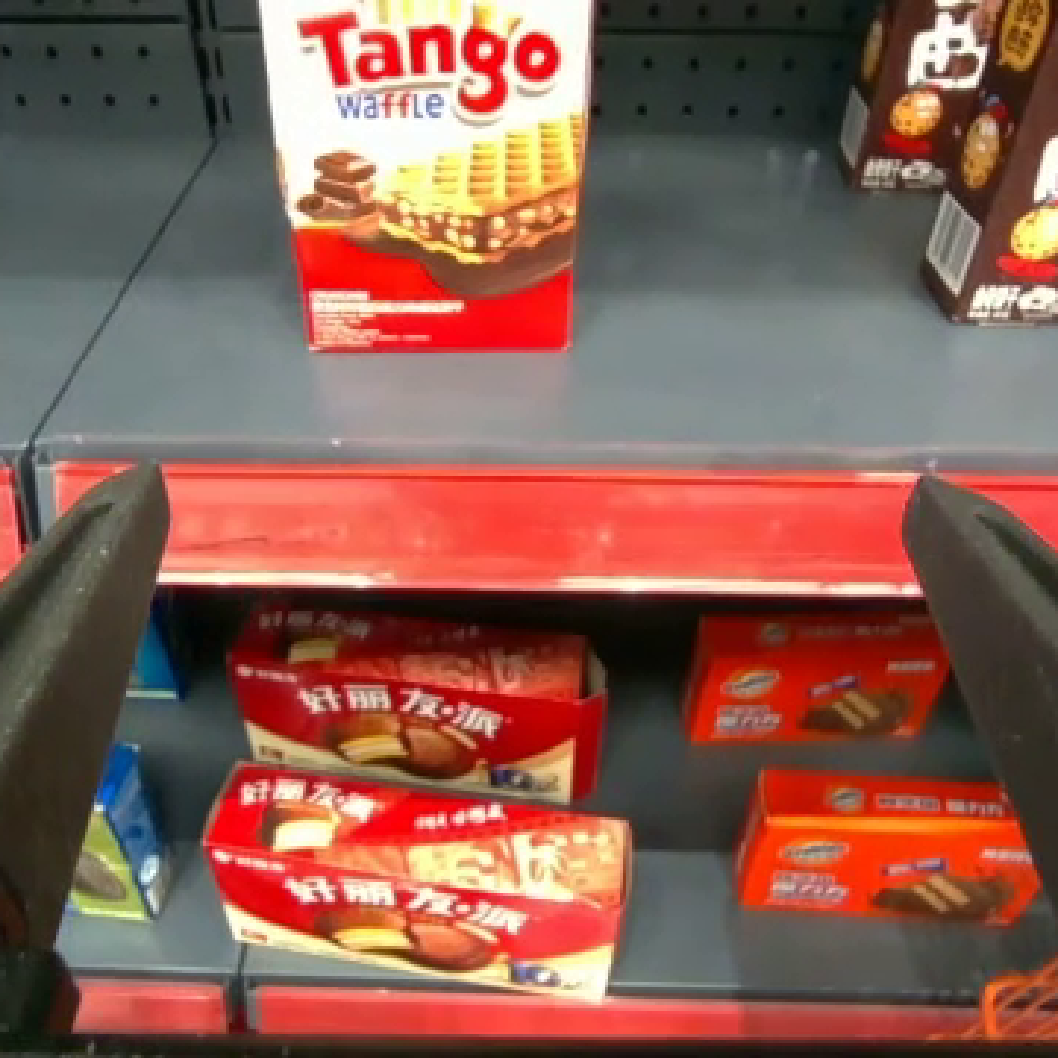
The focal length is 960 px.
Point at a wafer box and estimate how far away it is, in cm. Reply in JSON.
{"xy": [433, 171], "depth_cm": 28.6}
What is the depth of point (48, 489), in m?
0.283
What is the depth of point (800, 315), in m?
0.343
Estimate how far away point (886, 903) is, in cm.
52.1
